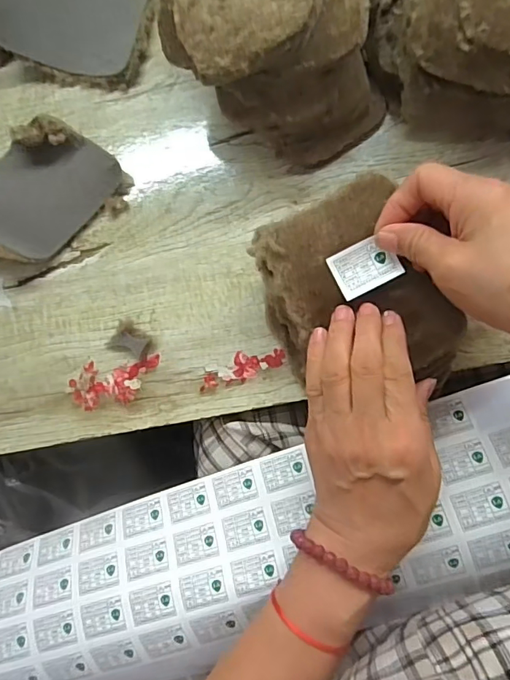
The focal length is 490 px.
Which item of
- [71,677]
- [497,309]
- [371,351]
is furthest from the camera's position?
[71,677]

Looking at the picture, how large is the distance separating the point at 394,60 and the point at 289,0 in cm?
10.2

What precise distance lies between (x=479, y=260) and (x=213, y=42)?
205 millimetres

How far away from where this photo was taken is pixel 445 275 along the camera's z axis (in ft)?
0.84

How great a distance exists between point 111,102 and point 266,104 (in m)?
0.14

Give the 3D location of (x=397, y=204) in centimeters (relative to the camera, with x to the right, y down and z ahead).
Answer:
(8.4, -8.0, 28.6)

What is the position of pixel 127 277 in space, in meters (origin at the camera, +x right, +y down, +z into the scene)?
(-0.099, -0.049, 0.384)

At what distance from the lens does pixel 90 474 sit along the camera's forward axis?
2.172 feet

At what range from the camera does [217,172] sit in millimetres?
386

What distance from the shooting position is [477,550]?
31.8 centimetres

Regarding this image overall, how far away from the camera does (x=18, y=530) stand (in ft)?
2.15

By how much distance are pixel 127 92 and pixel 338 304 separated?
258 mm

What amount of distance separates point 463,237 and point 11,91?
0.39m

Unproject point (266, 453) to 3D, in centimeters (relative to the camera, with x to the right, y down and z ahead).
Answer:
(0.9, 8.5, 36.7)

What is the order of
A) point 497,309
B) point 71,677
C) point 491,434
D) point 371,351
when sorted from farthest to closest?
point 71,677 > point 491,434 > point 371,351 > point 497,309

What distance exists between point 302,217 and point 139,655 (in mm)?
332

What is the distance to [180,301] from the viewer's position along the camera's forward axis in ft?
1.24

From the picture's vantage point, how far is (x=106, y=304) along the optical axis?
1.260 feet

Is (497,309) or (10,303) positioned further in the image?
(10,303)

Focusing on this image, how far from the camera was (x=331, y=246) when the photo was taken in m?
0.31

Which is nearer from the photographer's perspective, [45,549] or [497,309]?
[497,309]

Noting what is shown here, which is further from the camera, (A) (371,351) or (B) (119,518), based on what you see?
(B) (119,518)

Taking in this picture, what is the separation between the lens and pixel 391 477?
0.873ft
